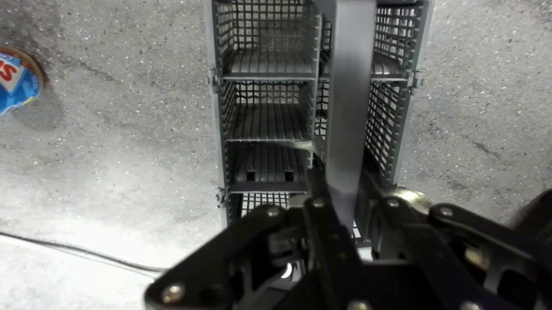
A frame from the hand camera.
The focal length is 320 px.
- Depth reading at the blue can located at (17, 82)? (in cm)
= 37.5
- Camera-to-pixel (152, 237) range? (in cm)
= 55.7
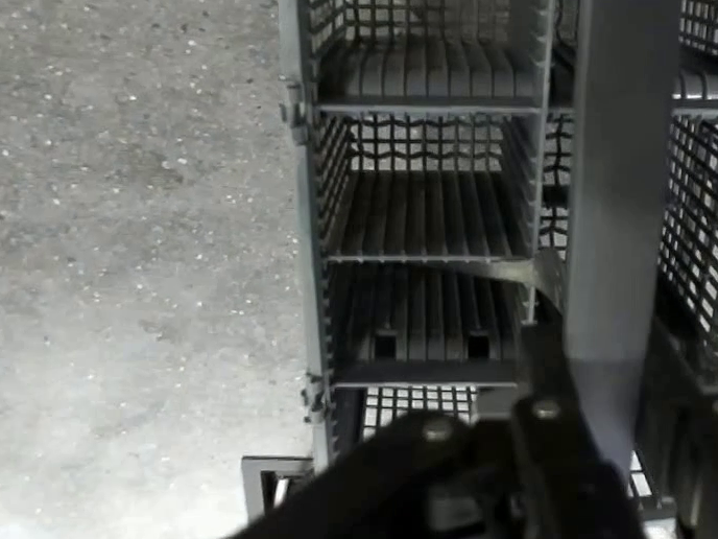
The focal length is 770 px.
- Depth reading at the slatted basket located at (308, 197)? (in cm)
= 23.3
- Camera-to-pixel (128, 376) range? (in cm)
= 53.2
